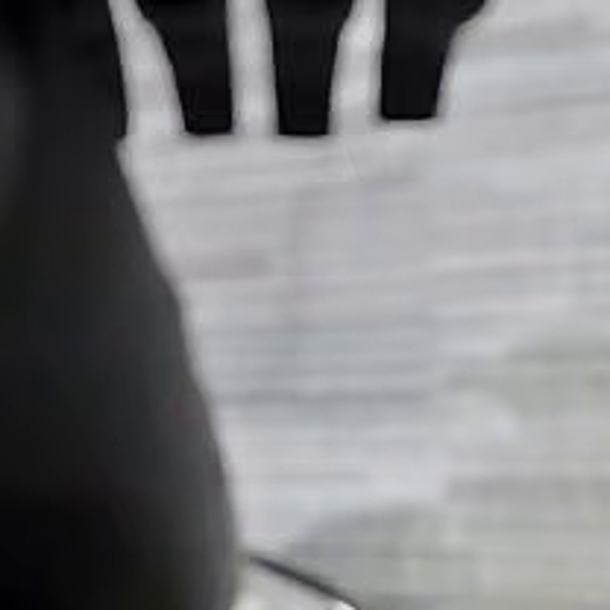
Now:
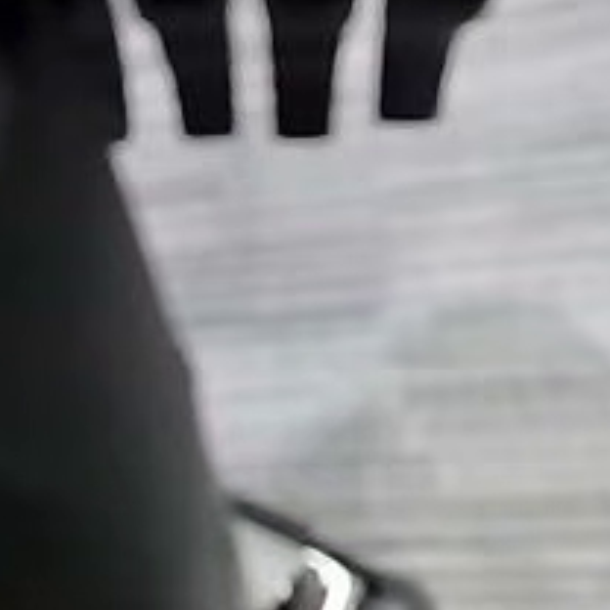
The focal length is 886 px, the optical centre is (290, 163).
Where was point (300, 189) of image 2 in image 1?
[349, 268]
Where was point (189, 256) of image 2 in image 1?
[234, 330]
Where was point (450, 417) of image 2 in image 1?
[495, 514]
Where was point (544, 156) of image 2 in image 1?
[600, 248]
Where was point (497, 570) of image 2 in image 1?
out of view
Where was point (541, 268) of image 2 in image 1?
[594, 364]
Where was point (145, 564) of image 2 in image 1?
on the gripper
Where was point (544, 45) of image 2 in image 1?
[603, 133]
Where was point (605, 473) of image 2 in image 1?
out of view
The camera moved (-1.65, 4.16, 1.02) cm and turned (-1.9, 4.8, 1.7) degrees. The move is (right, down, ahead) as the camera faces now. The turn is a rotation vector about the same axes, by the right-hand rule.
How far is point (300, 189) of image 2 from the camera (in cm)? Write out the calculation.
Same point in image 1: (349, 268)
Lens distortion: small
Without the rotation = (349, 268) rotated by (1.9, -4.8, -1.7) degrees = (277, 237)
Disparity in y = 237 - 189 = 48 px
Pixels from centre = 237 - 163 = 74 px
Depth = (focal length · move down - pixels from centre · move ahead) / disparity = (886 · 4.16 - 74 · 1.02) / 48 = (3685.76 - 75.48) / 48 = 3610.28 / 48 = 75.2 cm
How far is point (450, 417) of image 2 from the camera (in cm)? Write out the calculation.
Same point in image 1: (495, 514)
Lens distortion: small
Without the rotation = (495, 514) rotated by (1.9, -4.8, -1.7) degrees = (426, 470)
Disparity in y = 470 - 417 = 53 px
Pixels from centre = 470 - 163 = 307 px
Depth = (focal length · move down - pixels from centre · move ahead) / disparity = (886 · 4.16 - 307 · 1.02) / 53 = (3685.76 - 313.14) / 53 = 3372.62 / 53 = 63.6 cm
